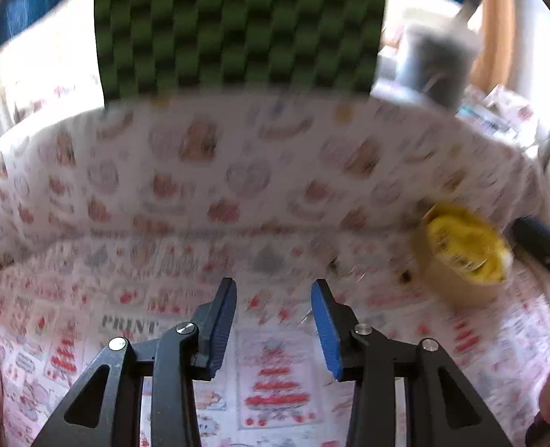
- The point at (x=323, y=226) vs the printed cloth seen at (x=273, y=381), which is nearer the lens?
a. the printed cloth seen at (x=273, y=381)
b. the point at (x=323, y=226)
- a.
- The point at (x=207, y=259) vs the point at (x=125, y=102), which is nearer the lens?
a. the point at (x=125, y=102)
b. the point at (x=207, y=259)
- a.
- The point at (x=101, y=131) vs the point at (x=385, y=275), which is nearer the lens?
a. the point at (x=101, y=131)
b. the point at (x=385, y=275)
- a.
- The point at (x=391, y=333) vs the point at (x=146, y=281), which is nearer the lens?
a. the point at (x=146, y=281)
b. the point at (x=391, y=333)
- b.
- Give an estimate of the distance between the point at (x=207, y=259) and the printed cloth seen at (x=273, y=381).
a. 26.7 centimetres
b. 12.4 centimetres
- b.
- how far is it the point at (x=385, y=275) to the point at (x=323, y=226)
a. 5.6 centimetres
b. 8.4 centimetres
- b.
